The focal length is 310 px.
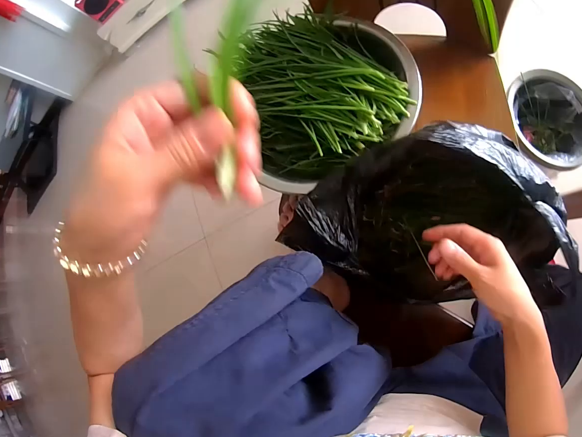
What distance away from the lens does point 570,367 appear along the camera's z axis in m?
0.293

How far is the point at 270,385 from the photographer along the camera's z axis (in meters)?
0.194

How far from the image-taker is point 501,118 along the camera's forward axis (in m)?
0.431

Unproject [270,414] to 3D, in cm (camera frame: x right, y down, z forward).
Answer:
(-2.1, 12.7, 17.5)

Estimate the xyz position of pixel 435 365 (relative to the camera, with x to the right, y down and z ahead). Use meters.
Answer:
(0.190, 0.206, 0.359)

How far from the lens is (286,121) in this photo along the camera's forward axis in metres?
0.477

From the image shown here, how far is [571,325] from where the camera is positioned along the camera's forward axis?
30.8cm

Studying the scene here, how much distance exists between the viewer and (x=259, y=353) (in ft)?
0.745

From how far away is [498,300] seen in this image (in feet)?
0.763

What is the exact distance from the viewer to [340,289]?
1.581ft

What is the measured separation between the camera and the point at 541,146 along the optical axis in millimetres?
648
